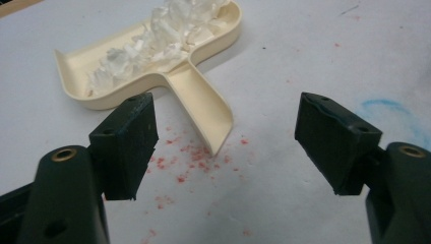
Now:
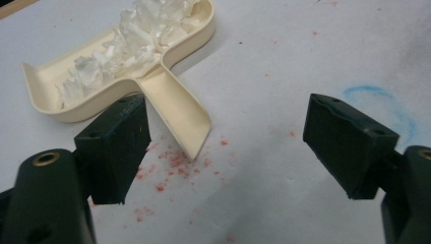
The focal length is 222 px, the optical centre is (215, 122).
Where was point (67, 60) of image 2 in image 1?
[97, 49]
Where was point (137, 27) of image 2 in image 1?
[167, 25]
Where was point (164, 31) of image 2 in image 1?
[192, 30]
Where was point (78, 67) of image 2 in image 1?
[109, 58]
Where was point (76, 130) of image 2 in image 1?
[100, 119]
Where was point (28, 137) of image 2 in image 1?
[56, 120]
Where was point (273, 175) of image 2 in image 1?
[290, 176]
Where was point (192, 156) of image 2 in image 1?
[213, 151]
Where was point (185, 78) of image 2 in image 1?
[210, 77]
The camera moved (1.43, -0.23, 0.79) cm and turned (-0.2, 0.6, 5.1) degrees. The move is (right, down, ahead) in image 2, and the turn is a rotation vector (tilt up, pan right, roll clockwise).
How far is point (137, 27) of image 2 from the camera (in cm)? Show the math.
Match in image 1: (167, 25)
Lens distortion: small
Corrected for the turn = (167, 25) rotated by (0.2, -0.6, -5.1) degrees = (156, 29)
Disparity in x = 156 - 137 = 19 px
Pixels from centre = 156 - 215 = -59 px
Depth = (focal length * move right - pixels from centre * move ahead) / disparity = (222 * 1.43 - (-59) * 0.79) / 19 = (317.46 - (-46.61)) / 19 = 364.07 / 19 = 19.2 cm
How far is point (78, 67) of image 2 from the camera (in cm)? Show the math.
Match in image 1: (109, 58)
Lens distortion: small
Corrected for the turn = (109, 58) rotated by (0.2, -0.6, -5.1) degrees = (101, 67)
Disparity in x = 101 - 78 = 23 px
Pixels from centre = 101 - 215 = -114 px
Depth = (focal length * move right - pixels from centre * move ahead) / disparity = (222 * 1.43 - (-114) * 0.79) / 23 = (317.46 - (-90.06)) / 23 = 407.52 / 23 = 17.7 cm
